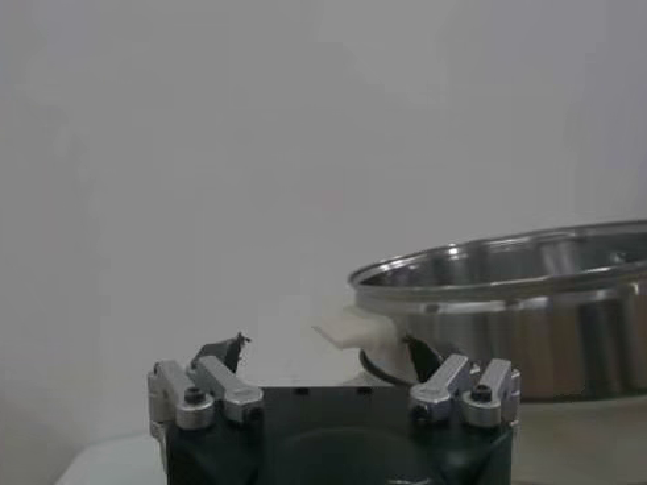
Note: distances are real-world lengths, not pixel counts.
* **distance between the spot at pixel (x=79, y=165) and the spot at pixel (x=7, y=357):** 292 mm
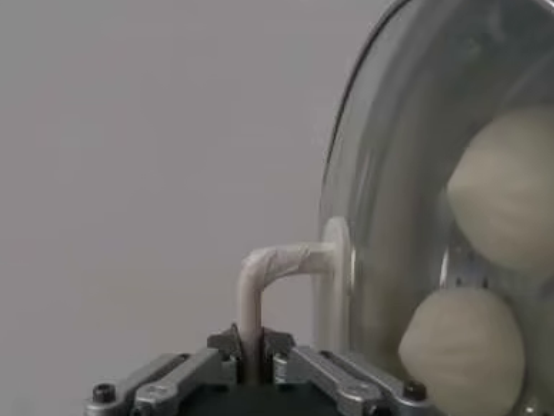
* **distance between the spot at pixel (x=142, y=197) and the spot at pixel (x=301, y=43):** 266 mm
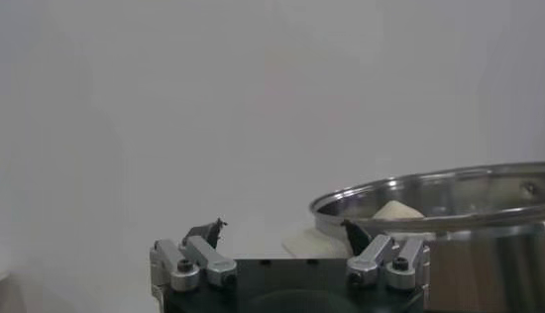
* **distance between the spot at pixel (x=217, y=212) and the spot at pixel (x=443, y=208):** 403 mm
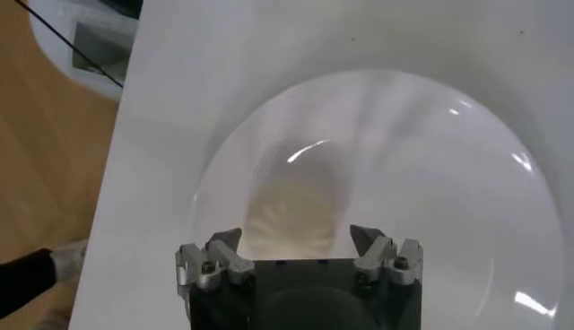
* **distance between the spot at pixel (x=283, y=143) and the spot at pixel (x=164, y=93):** 123 mm
